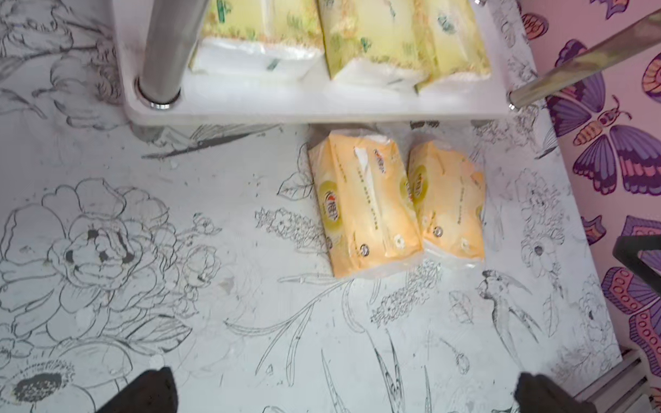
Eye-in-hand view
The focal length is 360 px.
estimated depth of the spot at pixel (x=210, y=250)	12.3 inches
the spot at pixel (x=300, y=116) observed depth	12.2 inches
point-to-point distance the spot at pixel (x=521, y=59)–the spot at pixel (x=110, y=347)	29.6 inches
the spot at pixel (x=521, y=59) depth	26.6 inches
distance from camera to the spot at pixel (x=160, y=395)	3.7 inches
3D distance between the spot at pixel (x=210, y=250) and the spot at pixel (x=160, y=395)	9.0 inches
